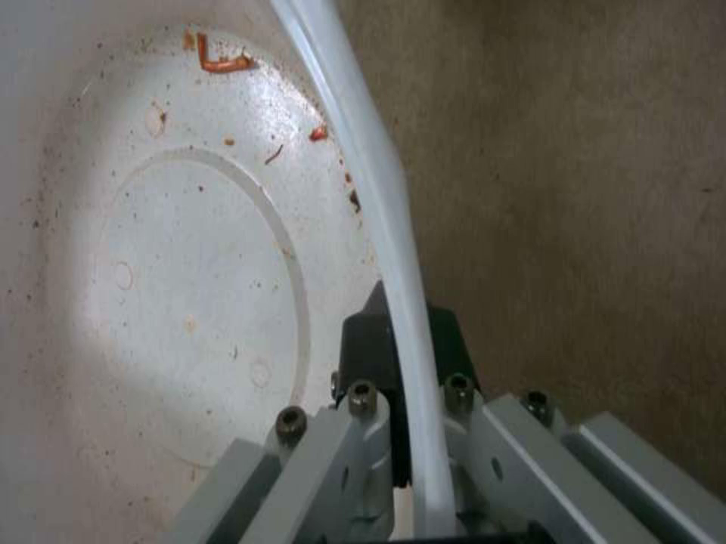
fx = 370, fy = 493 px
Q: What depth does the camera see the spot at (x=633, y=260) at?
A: roughly 25 in
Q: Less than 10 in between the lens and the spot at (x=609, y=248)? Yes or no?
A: no
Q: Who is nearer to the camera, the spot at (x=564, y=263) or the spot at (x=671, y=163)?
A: the spot at (x=671, y=163)
